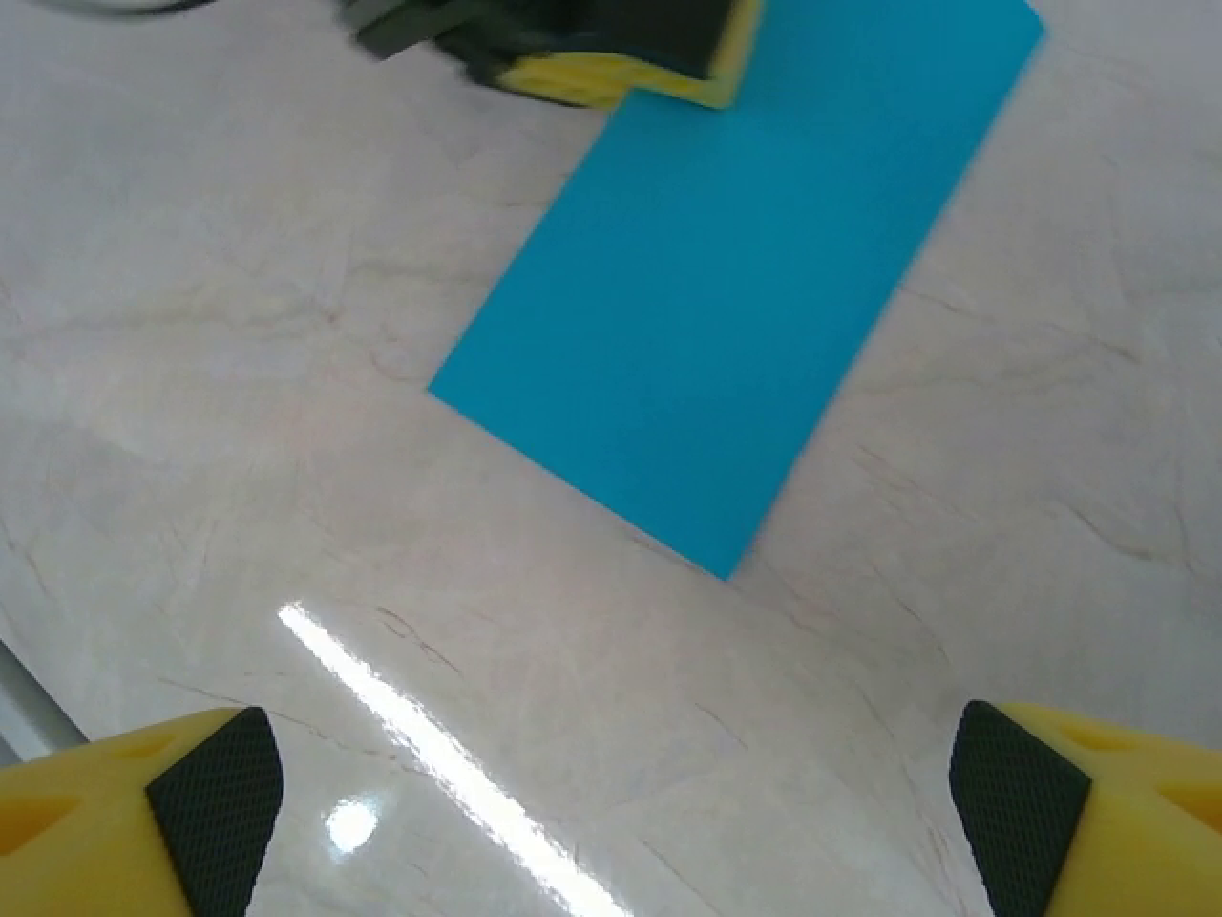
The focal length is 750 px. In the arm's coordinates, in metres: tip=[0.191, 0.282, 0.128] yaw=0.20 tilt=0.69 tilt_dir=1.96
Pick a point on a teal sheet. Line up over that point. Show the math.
Teal sheet: pixel (663, 344)
Where the gripper would land: (677, 677)
Error right in the image ≈ 0.000 m
Error up in the image ≈ 0.090 m
Image right, in the arm's axes = (cos(yaw), sin(yaw)) = (cos(0.20), sin(0.20)) = (0.980, 0.199)
Image up, in the arm's axes = (-sin(yaw), cos(yaw)) = (-0.199, 0.980)
Move = error right * image right + error up * image up = 0.000 * (0.980, 0.199) + 0.090 * (-0.199, 0.980) = (-0.018, 0.088) m
Target = tip + move = (0.191, 0.282) + (-0.018, 0.088) = (0.173, 0.370) m
Distance to move = sqrt((-0.018)^2 + 0.088^2) = 0.090 m
Lined up to begin with (within 0.02 m)? 0.090 >= 0.02, so no
